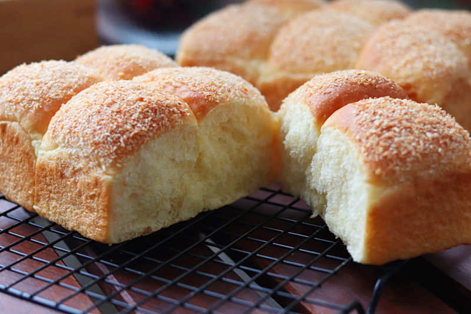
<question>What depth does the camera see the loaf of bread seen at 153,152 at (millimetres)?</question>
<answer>approx. 338 mm</answer>
